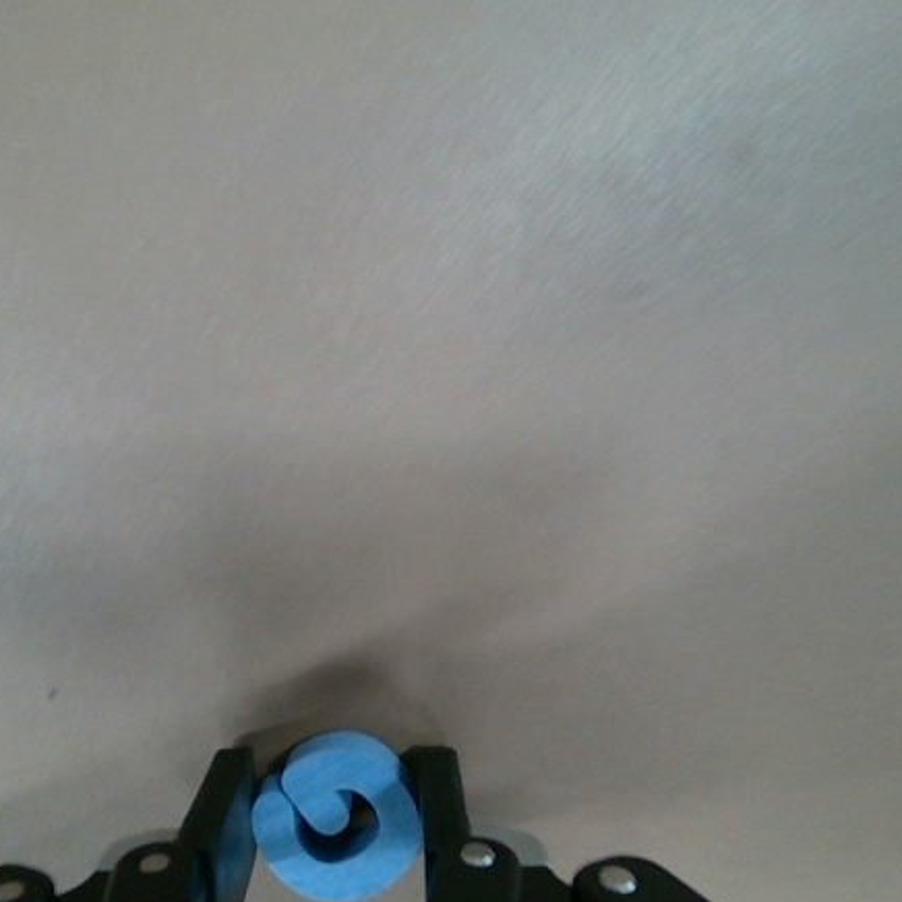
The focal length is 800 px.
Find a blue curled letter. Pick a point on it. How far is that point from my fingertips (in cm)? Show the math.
Where the fingertips would meet: pixel (334, 791), depth ≈ 16.4 cm
Blue curled letter: pixel (332, 818), depth ≈ 14.7 cm
Ahead = object depth - fingertip depth = 14.7 - 16.4 = -1.7 cm
Right of the fingertips ≈ 0.1 cm
Down from the fingertips ≈ -0.1 cm
Total distance = √(ahead² + right² + down²) = √((-1.7)² + 0.1² + (-0.1)²) = 1.7 cm
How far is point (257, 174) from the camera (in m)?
0.143
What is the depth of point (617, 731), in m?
0.157
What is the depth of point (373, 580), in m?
0.154
